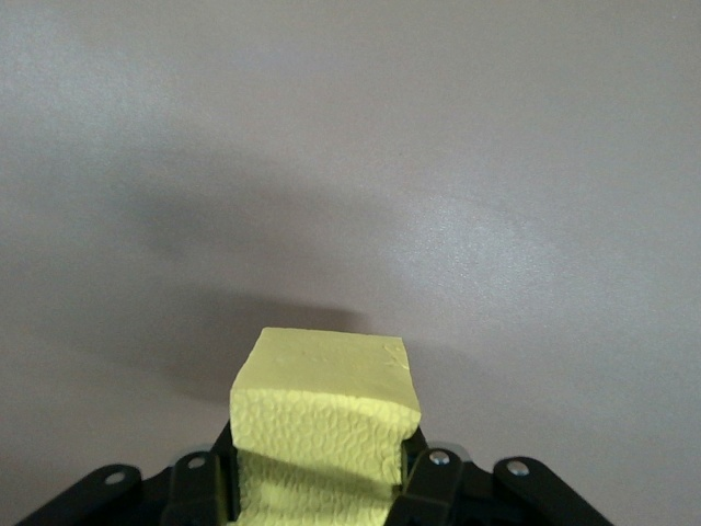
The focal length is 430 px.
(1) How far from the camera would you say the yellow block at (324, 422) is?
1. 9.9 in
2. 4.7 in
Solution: 2.
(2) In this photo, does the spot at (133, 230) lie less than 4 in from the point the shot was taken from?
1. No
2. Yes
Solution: 1.
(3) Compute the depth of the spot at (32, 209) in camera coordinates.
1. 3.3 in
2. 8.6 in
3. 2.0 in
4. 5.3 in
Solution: 2.
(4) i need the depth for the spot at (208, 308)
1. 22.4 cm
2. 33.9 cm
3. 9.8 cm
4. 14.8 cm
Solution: 1.
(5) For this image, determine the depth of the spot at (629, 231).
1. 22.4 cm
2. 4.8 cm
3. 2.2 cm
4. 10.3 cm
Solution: 1.
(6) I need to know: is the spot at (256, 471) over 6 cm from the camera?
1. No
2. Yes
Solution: 2.
